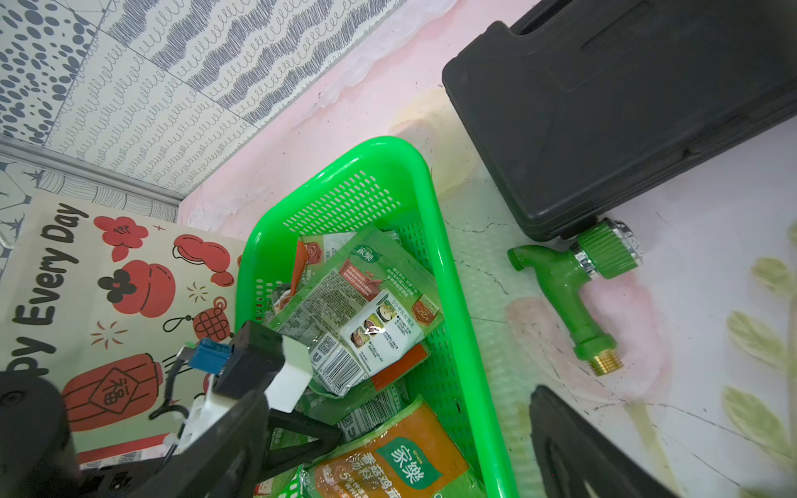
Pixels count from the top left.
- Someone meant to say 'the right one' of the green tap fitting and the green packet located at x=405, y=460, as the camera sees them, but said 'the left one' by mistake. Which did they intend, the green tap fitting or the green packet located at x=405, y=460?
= the green tap fitting
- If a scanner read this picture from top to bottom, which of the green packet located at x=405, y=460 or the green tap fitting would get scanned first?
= the green tap fitting
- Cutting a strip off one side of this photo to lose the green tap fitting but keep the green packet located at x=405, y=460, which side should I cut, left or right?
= right
